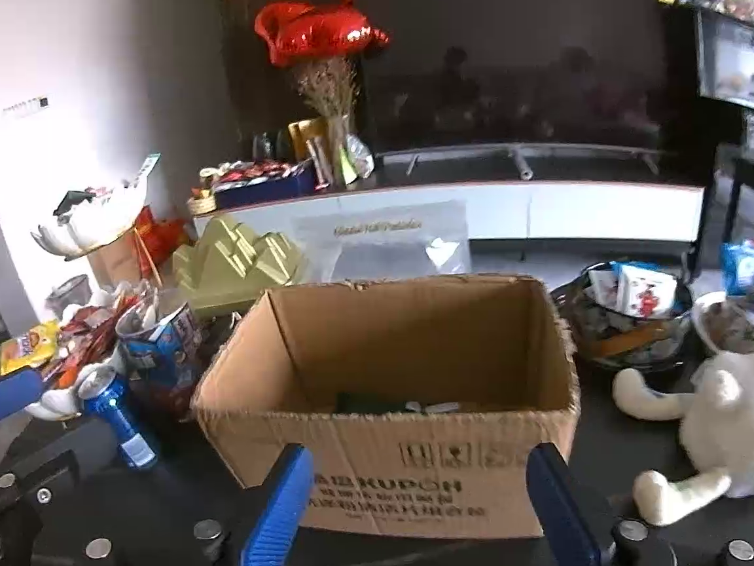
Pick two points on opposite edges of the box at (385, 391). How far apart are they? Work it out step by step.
Real size ≈ 19.9 cm
Edge pixels: (385, 282), (385, 534)
Apparent size = 534 − 282 = 252 px
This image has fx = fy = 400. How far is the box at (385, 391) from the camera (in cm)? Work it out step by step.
Distance from the camera = focal length × real size ÷ apparent size = 400 × 19.9 ÷ 252 = 31.6 cm
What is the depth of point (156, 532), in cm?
30.0
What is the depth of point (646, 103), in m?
1.20
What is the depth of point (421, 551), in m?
0.28
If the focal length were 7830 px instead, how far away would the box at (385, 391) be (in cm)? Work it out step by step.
Distance from the camera = focal length × real size ÷ apparent size = 7830 × 19.9 ÷ 252 = 618.3 cm
